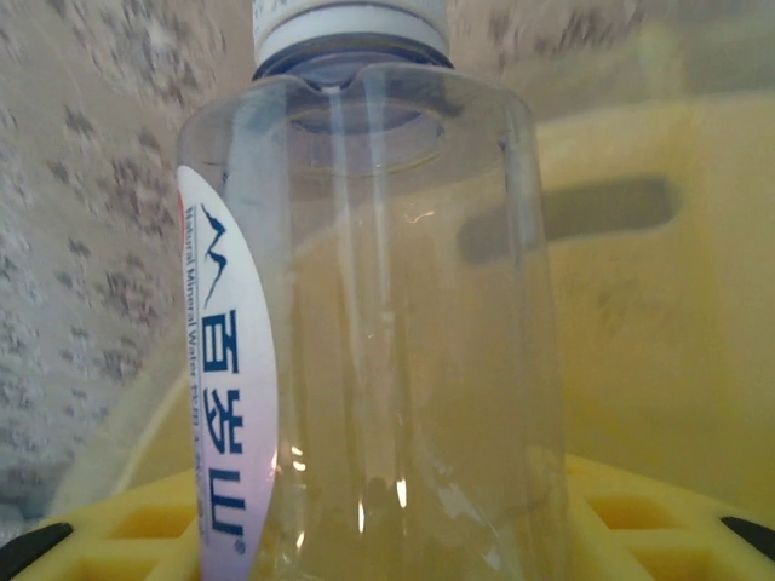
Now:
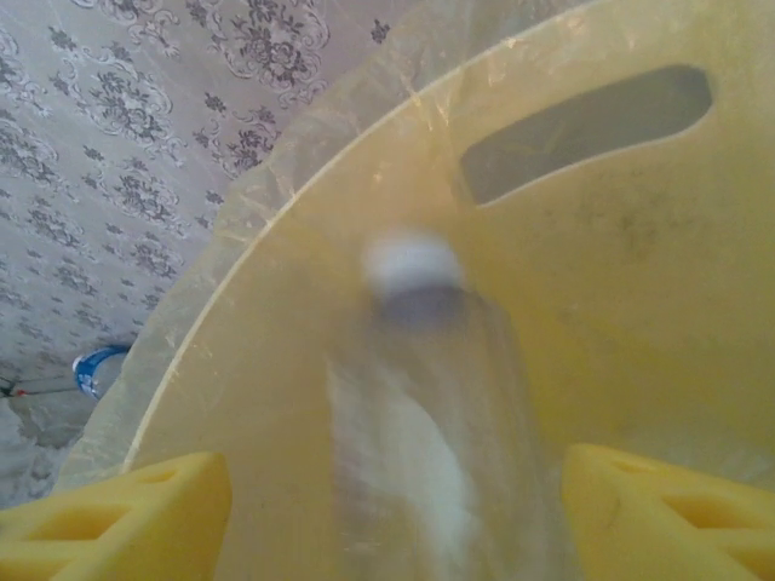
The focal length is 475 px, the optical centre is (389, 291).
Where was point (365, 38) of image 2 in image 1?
hidden
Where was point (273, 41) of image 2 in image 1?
[139, 199]
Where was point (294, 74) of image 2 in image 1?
[162, 227]
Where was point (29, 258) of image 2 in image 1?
out of view
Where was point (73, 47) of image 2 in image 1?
out of view
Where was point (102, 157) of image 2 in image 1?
out of view
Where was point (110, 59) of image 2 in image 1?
out of view
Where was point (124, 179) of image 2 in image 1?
out of view
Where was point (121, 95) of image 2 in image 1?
out of view
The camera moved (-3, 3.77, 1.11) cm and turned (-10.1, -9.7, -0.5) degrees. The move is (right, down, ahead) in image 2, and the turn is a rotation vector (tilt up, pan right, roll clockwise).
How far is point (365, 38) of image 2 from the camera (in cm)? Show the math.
Same point in image 1: hidden, so can't triangulate
Estimated depth: about 24.9 cm
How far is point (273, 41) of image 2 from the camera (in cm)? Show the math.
Same point in image 1: (139, 199)
Lens distortion: small
Without the rotation = (139, 199) rotated by (10.1, 9.7, 0.5) degrees = (226, 116)
Parallax in y = 116 - 41 = 75 px
Pixels from centre = 116 - 291 = -175 px
Depth = (focal length * move down - pixels from centre * move ahead) / parallax = (475 * 3.77 - (-175) * 1.11) / 75 = (1790.75 - (-194.25)) / 75 = 1985 / 75 = 26.5 cm
